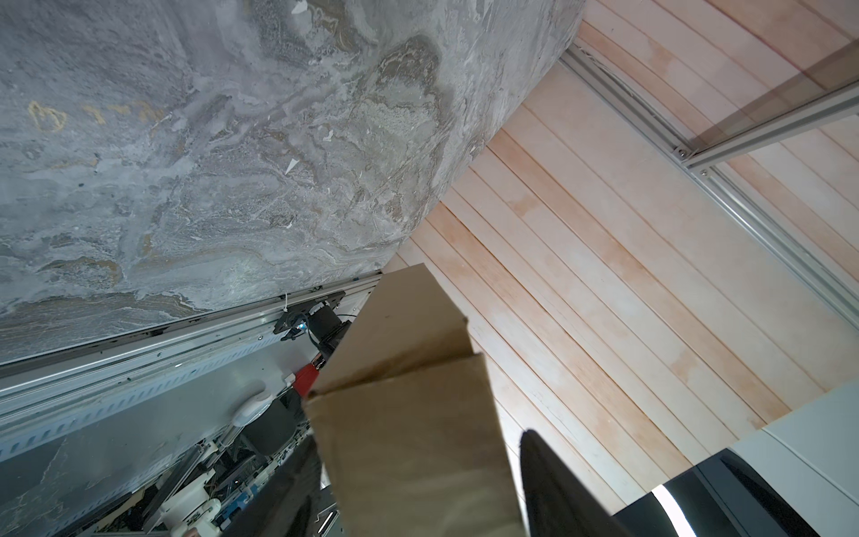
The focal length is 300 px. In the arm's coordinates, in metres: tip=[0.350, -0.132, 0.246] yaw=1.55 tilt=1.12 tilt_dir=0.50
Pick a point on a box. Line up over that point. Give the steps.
Box: at (408, 418)
Spot straight below the gripper: above the picture
Offset right in the picture ≈ 0.008 m
Offset up in the picture ≈ 0.015 m (measured in the arm's xy plane; from this camera angle, the point appears below the landing spot)
Picture right, in the arm's axes = (cos(yaw), sin(yaw)) = (cos(1.55), sin(1.55)) = (0.021, 1.000)
Picture up, in the arm's axes = (-sin(yaw), cos(yaw)) = (-1.000, 0.021)
Move = offset right · picture right + offset up · picture up = 0.008 · (0.021, 1.000) + 0.015 · (-1.000, 0.021) = (-0.015, 0.008) m
Target = tip + move = (0.350, -0.132) + (-0.015, 0.008) = (0.335, -0.124) m
Distance to move = √((-0.015)² + 0.008²) = 0.017 m
Lined up before moving (within 0.02 m)? 0.017 < 0.02, so yes
